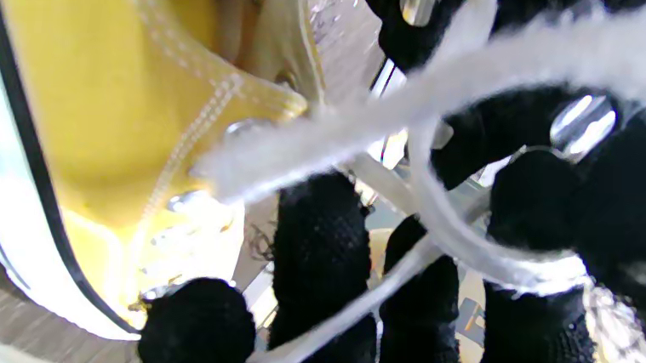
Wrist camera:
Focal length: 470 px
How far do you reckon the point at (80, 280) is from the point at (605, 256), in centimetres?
14.0
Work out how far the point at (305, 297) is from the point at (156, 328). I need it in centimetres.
3.1
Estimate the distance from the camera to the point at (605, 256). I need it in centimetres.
6.5
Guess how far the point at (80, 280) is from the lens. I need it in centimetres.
14.4
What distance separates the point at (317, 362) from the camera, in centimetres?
10.0
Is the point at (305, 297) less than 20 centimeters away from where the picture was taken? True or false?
true
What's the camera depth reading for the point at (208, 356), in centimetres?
8.2
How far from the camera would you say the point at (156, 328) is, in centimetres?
8.4
